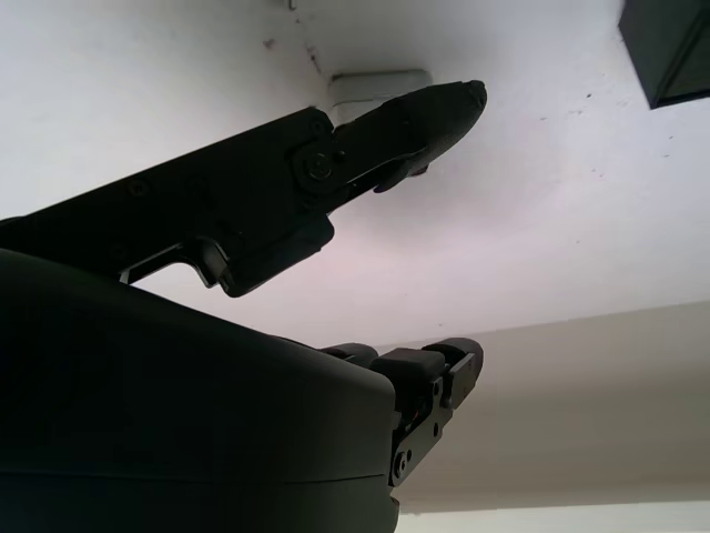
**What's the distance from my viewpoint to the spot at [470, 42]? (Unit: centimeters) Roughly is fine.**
about 15 cm

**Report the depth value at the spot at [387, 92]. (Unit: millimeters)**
about 161 mm

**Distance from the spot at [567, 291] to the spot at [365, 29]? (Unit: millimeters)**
about 401 mm

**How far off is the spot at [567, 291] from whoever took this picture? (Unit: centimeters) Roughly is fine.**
about 47 cm

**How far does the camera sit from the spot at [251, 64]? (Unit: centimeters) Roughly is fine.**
about 16 cm

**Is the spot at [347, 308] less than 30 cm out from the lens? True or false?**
false

